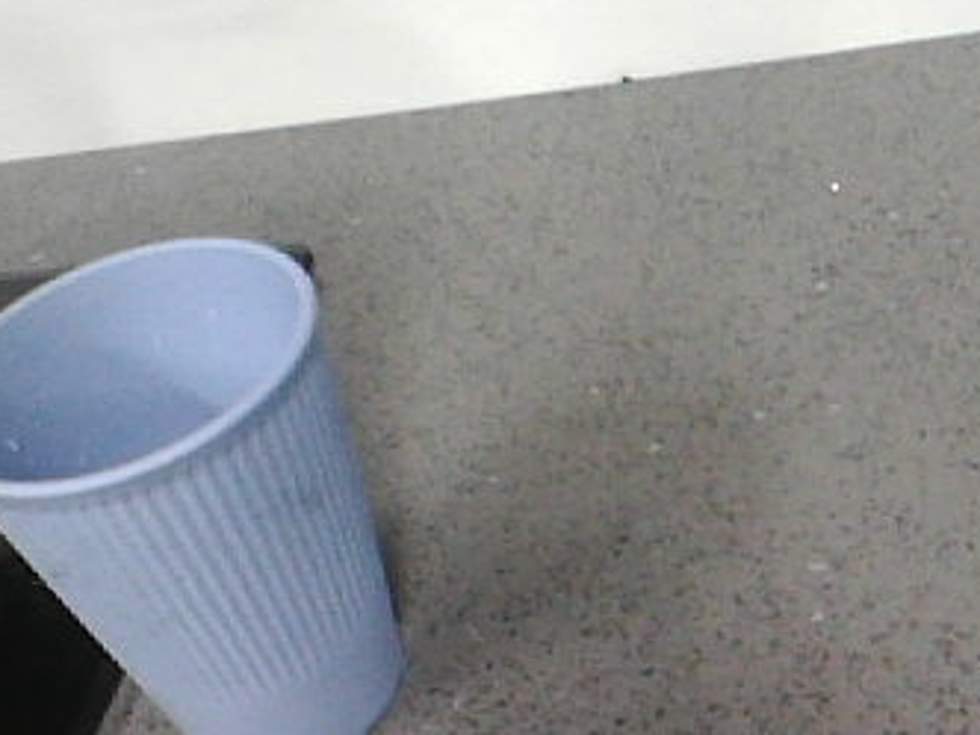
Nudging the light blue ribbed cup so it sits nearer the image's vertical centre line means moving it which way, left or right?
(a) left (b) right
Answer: b
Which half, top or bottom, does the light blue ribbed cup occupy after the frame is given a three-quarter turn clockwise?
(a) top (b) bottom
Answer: b
